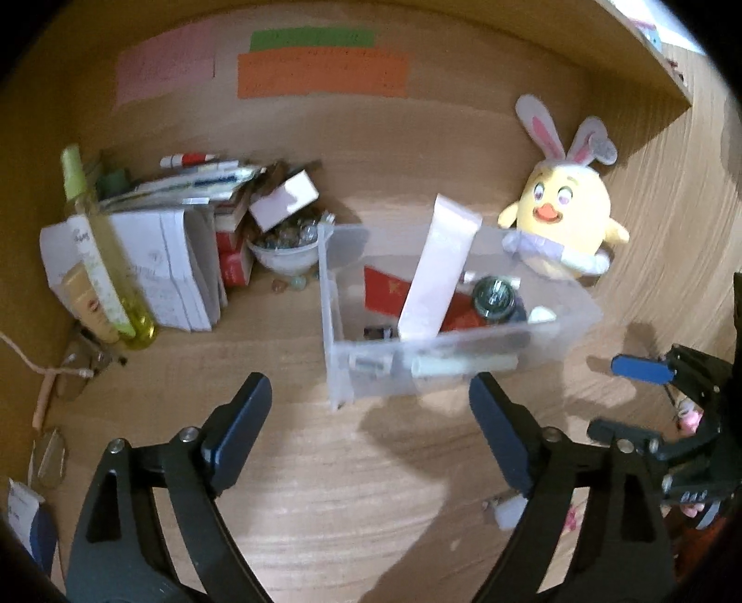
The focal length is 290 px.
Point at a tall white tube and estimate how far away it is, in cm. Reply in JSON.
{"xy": [438, 269], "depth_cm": 18.3}
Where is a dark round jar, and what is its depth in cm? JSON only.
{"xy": [493, 297], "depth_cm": 24.5}
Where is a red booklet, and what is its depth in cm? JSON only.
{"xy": [385, 290], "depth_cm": 24.2}
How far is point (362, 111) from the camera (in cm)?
29.9
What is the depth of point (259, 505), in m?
0.15
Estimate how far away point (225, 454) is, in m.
0.07
